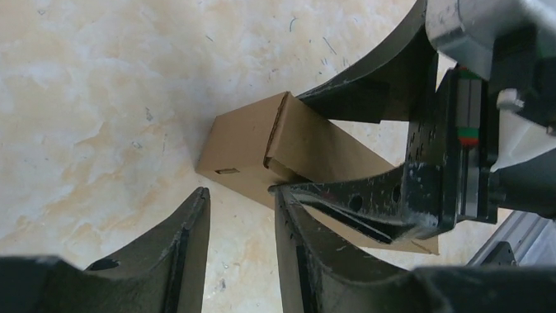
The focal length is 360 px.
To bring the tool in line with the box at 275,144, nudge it right.
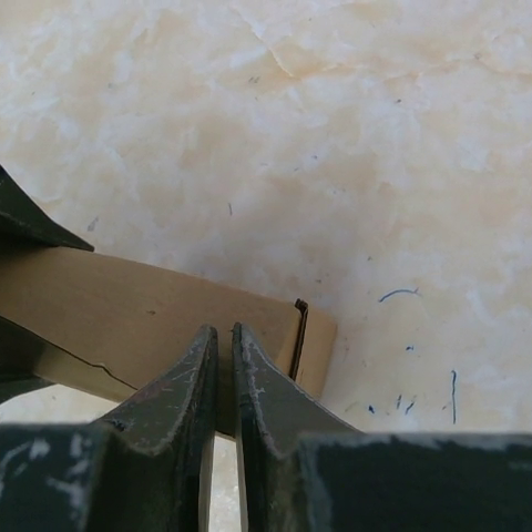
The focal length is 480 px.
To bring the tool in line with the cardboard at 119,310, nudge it left.
